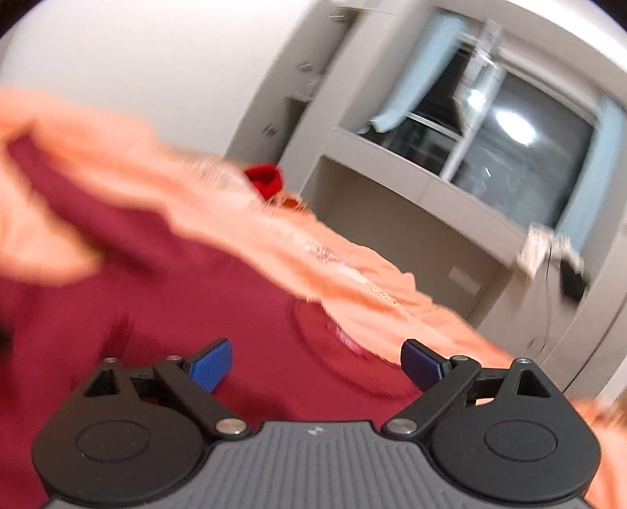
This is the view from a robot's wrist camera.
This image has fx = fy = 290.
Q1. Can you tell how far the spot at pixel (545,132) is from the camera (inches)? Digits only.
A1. 66.8

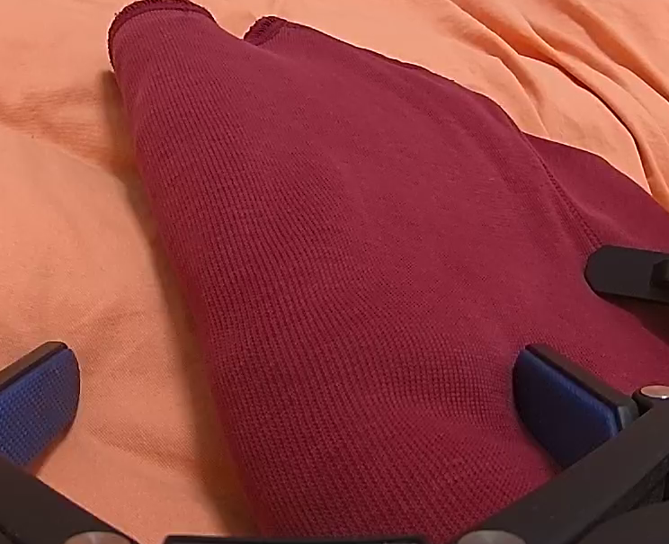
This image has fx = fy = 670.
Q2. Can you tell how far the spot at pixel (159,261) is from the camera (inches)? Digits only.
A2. 7.3

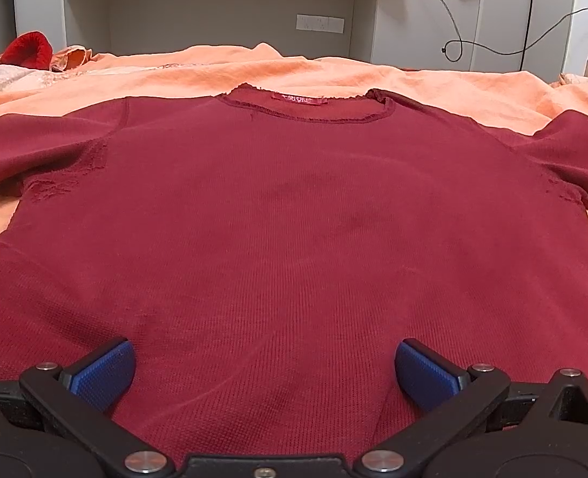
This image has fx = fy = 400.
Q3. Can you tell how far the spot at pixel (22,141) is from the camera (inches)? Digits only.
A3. 10.7

